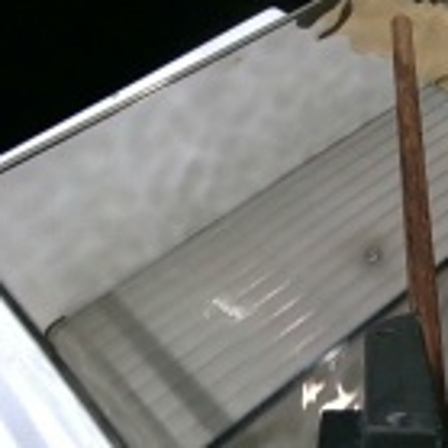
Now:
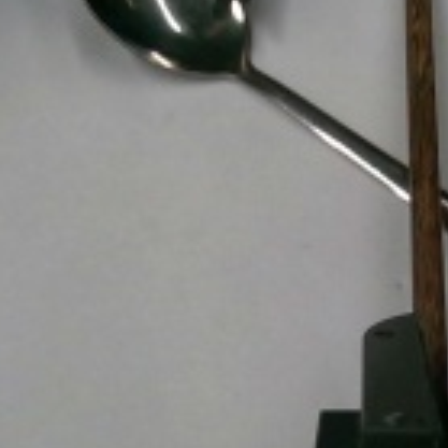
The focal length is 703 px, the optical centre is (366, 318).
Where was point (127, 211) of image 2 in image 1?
out of view
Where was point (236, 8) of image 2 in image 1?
out of view
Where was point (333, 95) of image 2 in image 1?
out of view
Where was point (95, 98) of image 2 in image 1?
out of view
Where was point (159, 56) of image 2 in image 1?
out of view
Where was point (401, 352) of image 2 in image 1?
on the gripper
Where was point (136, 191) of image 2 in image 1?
out of view
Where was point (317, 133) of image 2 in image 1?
out of view
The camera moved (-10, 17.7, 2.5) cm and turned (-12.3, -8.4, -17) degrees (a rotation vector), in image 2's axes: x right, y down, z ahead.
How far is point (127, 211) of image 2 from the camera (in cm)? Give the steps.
Same point in image 1: out of view, so can't triangulate
Estimated depth ≈ 15.7 cm
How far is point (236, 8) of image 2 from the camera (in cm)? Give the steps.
Same point in image 1: out of view, so can't triangulate
Estimated depth ≈ 17.6 cm
